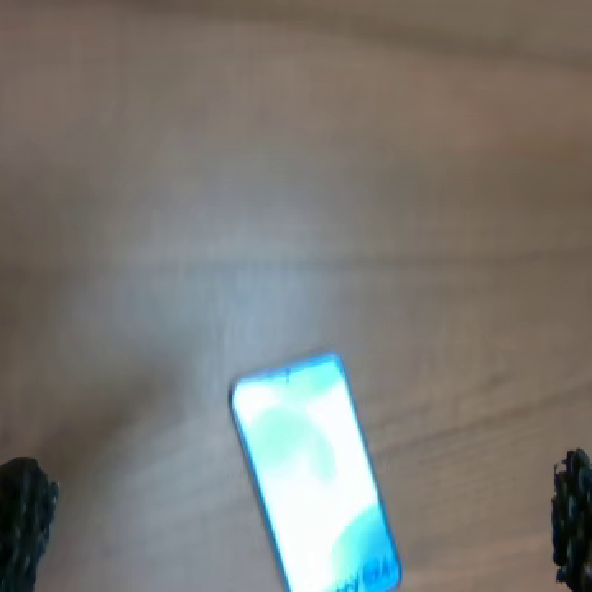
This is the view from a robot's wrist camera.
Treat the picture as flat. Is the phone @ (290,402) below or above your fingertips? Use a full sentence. In the picture, the phone @ (290,402) is above the fingertips.
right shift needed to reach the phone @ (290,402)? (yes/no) no
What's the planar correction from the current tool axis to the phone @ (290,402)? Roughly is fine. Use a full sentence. In the end effector's frame, pointing the fingers straight at the phone @ (290,402) calls for a shift of 1cm left and 13cm down.
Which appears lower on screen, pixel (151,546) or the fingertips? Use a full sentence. Pixel (151,546) is lower in the frame.
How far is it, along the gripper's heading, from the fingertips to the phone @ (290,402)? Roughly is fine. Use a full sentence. The approach-axis offset between the TCP and the phone @ (290,402) is 20cm.
